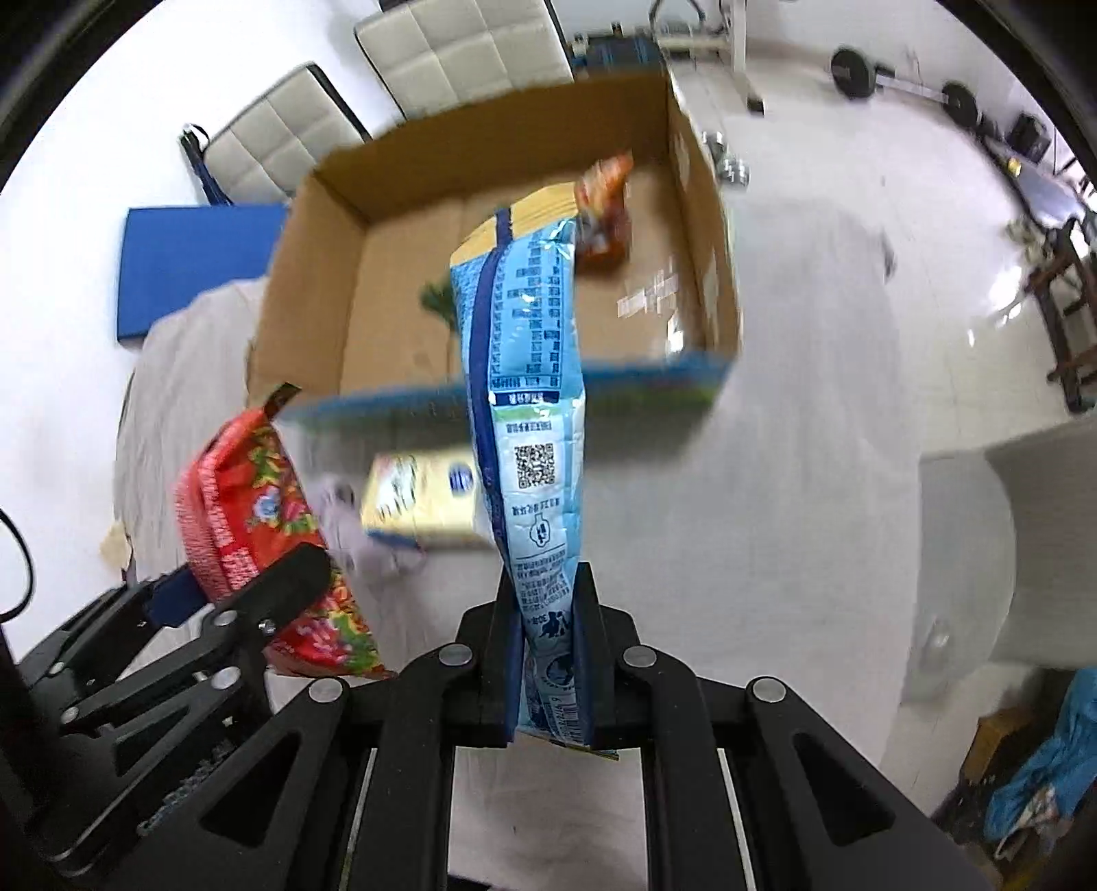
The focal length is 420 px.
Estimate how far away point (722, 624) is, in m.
0.26
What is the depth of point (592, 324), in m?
0.29
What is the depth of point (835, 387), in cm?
25.5
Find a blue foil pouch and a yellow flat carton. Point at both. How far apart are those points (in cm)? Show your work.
Blue foil pouch: pixel (528, 384), depth ≈ 8.4 cm
Yellow flat carton: pixel (419, 501), depth ≈ 29.1 cm
Offset in the image plane ≈ 9.8 cm
Depth offset = 29.1 - 8.4 = 20.7 cm
Distance = √(offset in the image plane² + depth offset²) = √(9.8² + 20.7²) = 22.9 cm
